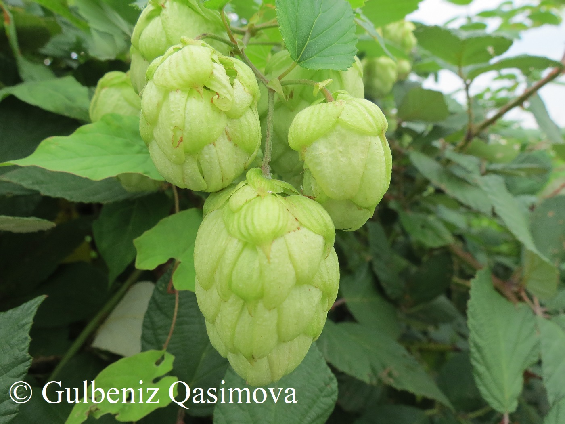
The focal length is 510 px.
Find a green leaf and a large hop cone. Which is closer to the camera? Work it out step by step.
Green leaf: at (97, 151), depth ≈ 11.4 cm
Large hop cone: at (264, 275), depth ≈ 8.4 cm
Depths: 8.4 < 11.4
Closer to the camera: large hop cone
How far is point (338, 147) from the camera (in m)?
0.092
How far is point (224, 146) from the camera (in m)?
0.092
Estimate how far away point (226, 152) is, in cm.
9.2
